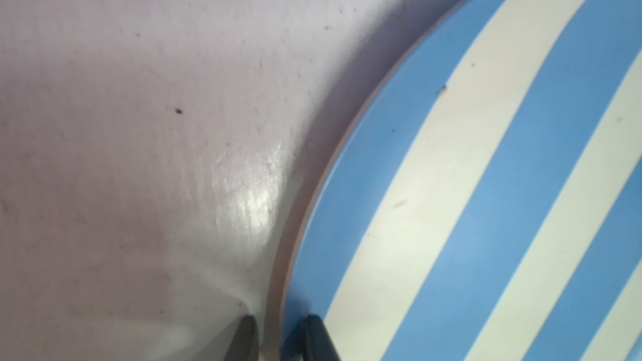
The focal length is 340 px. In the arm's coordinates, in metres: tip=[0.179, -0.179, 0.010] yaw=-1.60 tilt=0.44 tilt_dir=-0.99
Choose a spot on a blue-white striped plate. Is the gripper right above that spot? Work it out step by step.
Blue-white striped plate: pixel (519, 238)
Going straight down, the gripper lands at: (275, 341)
Gap right in the picture ~ 0.088 m
Gap up in the picture ~ 0.015 m
Picture right, in the arm's axes = (cos(yaw), sin(yaw)) = (cos(-1.60), sin(-1.60)) = (-0.029, -1.000)
Picture up, in the arm's axes = (-sin(yaw), cos(yaw)) = (1.000, -0.029)
Move = gap right * picture right + gap up * picture up = 0.088 * (-0.029, -1.000) + 0.015 * (1.000, -0.029) = (0.012, -0.088) m
New position = tip + move = (0.179, -0.179) + (0.012, -0.088) = (0.191, -0.267) m
Length of the move = sqrt(0.012**2 + (-0.088)**2) = 0.089 m
Lined up (within 0.02 m)? 0.089 >= 0.02, so no
